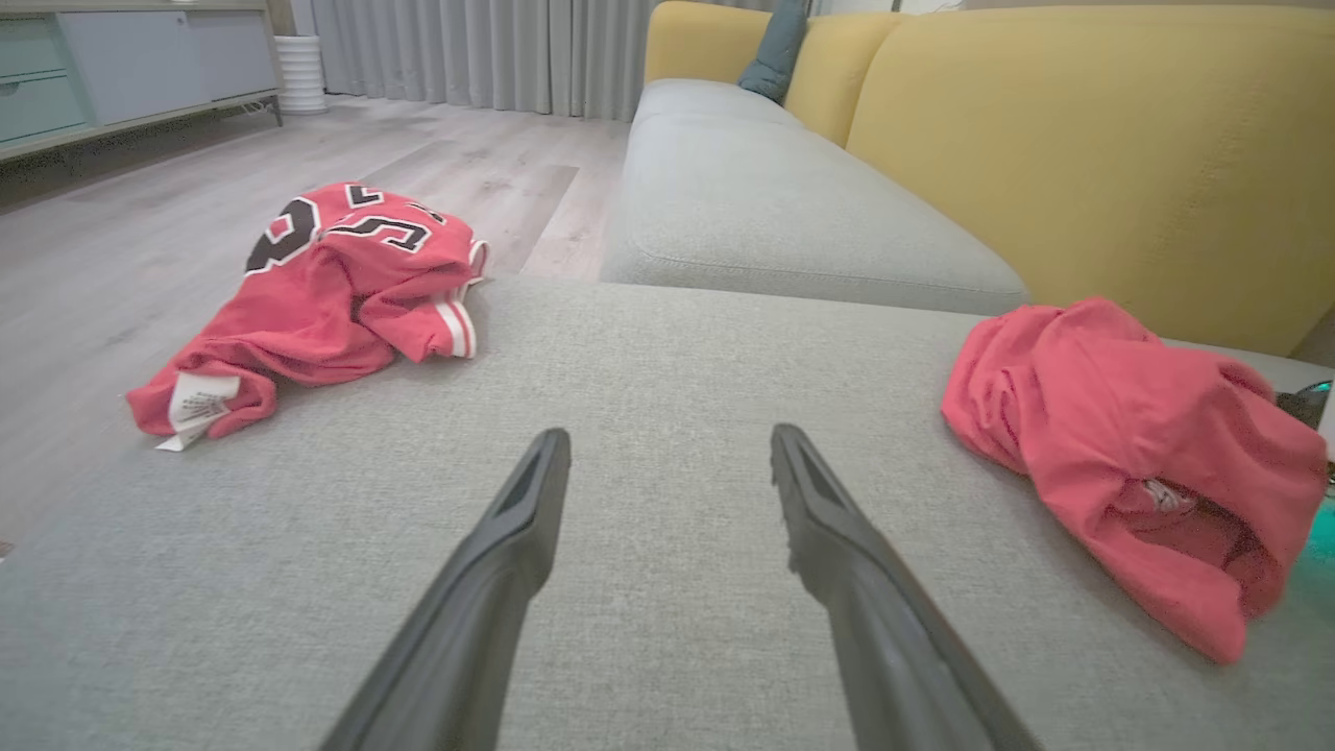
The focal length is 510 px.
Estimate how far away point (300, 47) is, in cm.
247.8
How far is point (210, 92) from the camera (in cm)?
193.8
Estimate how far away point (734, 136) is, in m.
1.106
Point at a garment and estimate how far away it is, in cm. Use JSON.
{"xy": [1126, 437], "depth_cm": 20.9}
